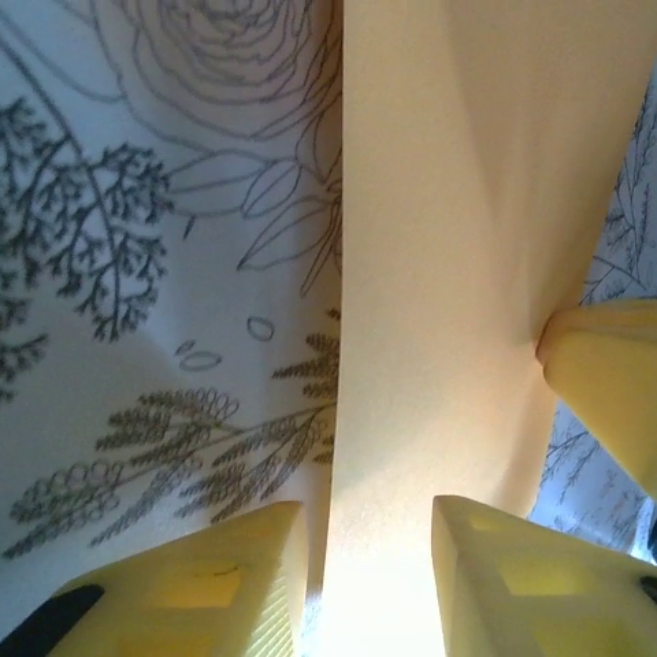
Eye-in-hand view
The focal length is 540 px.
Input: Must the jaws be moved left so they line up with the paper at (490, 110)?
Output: No.
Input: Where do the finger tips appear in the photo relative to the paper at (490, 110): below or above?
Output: In the photo, the finger tips are below the paper at (490, 110).
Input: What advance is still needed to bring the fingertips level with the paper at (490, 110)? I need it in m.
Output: Projected onto the approach axis, the distance from the fingertips to the paper at (490, 110) comes to 0.037 metres.
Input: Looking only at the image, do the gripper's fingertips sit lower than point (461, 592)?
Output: No.
